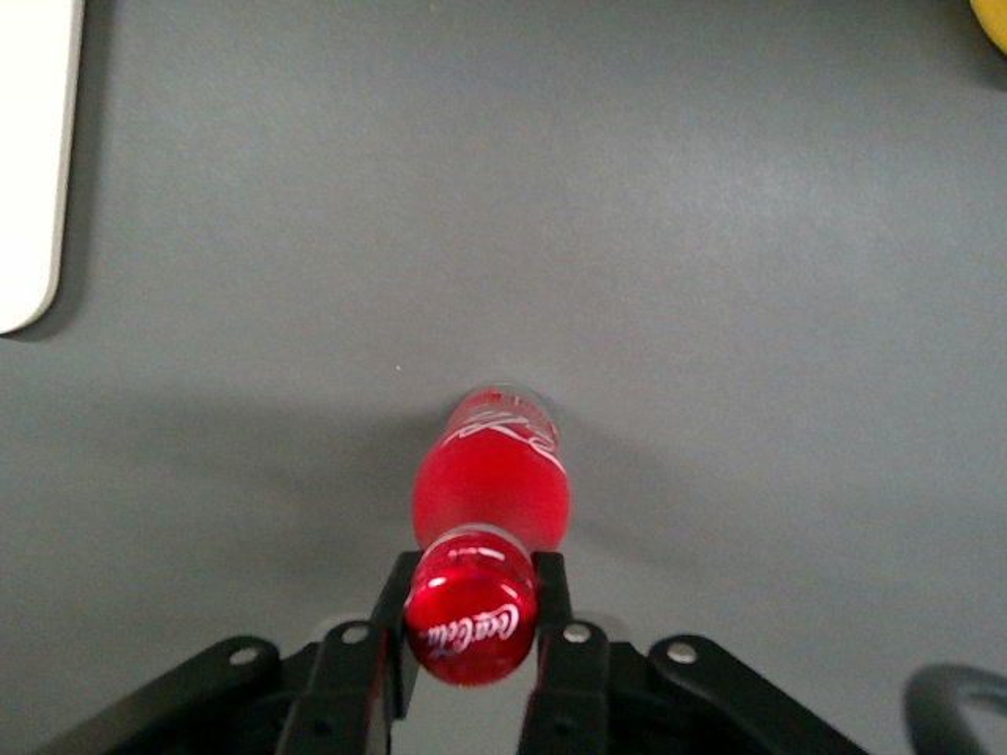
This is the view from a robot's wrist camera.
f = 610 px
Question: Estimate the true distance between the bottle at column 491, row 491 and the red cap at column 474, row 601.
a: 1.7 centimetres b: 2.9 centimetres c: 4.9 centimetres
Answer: c: 4.9 centimetres

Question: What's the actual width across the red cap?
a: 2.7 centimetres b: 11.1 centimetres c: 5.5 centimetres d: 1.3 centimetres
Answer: a: 2.7 centimetres

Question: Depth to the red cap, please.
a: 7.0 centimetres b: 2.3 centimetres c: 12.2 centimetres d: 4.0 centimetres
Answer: c: 12.2 centimetres

